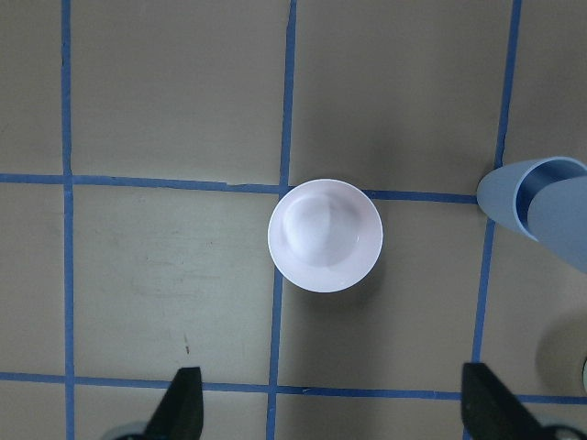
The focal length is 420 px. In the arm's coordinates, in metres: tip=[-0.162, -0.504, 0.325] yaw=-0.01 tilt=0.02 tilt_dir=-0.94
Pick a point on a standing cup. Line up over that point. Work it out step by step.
Standing cup: at (503, 197)
Where the gripper would land: (304, 237)
Error right in the image ≈ 0.190 m
Error up in the image ≈ 0.049 m
Image right, in the arm's axes = (cos(yaw), sin(yaw)) = (cos(-0.01), sin(-0.01)) = (1.000, -0.010)
Image up, in the arm's axes = (-sin(yaw), cos(yaw)) = (0.010, 1.000)
Move = error right · image right + error up · image up = 0.190 · (1.000, -0.010) + 0.049 · (0.010, 1.000) = (0.190, 0.047) m
New position = tip + move = (-0.162, -0.504) + (0.190, 0.047) = (0.028, -0.457) m
Distance to move = √(0.190² + 0.047²) = 0.196 m
Lined up to begin with (within 0.02 m)? 0.196 ≥ 0.02, so no
